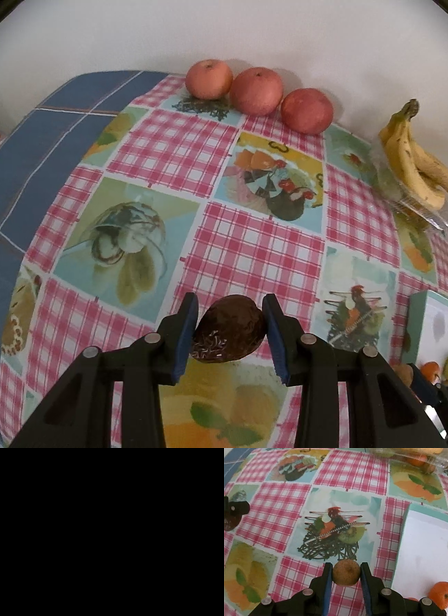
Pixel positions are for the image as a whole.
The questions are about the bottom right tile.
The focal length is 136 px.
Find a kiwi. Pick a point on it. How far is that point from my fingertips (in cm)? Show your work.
Where the fingertips would meet: pixel (345, 569), depth ≈ 12.9 cm
Kiwi: pixel (346, 572), depth ≈ 10.9 cm
Forward = object depth - fingertip depth = 10.9 - 12.9 = -2.0 cm
Right of the fingertips ≈ 0.1 cm
Down from the fingertips ≈ -0.2 cm
Total distance = sqrt(forward^2 + right^2 + down^2) = sqrt((-2.0)^2 + 0.1^2 + (-0.2)^2) = 2.0 cm
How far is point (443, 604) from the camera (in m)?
0.11
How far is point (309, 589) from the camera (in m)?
0.08
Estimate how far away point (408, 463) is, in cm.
24.0
